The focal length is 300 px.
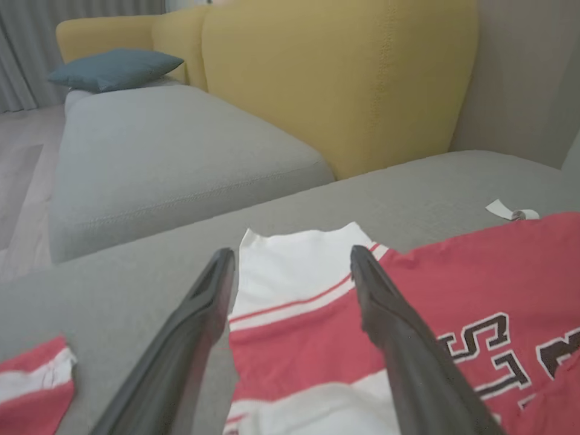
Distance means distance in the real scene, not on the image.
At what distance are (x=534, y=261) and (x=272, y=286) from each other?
246 millimetres

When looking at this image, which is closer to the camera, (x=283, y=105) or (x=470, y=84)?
(x=470, y=84)

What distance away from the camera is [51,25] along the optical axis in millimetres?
2573

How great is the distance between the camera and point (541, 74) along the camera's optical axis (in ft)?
1.907

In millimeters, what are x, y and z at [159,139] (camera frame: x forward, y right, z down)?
(661, -288, -172)

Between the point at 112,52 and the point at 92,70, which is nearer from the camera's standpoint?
the point at 92,70

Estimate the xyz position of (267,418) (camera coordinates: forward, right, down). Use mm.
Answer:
(160, -12, 114)

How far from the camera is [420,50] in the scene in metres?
0.556

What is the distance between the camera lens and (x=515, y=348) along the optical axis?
209 mm

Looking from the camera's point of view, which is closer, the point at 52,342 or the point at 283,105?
the point at 52,342

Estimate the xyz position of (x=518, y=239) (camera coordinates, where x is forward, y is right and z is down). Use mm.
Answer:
(296, 234, 23)

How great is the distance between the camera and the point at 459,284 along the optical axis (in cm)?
25.0

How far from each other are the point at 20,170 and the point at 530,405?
6.741 feet

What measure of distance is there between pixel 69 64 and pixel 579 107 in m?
1.931

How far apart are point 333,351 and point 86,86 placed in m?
1.600

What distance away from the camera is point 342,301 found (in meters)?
0.239

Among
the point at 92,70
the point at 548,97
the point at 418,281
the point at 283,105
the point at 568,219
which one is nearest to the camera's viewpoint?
the point at 418,281

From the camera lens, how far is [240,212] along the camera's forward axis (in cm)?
39.8

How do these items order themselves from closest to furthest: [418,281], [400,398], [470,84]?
1. [400,398]
2. [418,281]
3. [470,84]

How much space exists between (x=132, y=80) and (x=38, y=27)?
7.154ft

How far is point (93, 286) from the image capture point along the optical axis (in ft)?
0.916

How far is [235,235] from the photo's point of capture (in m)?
0.341

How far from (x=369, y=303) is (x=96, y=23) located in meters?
2.860
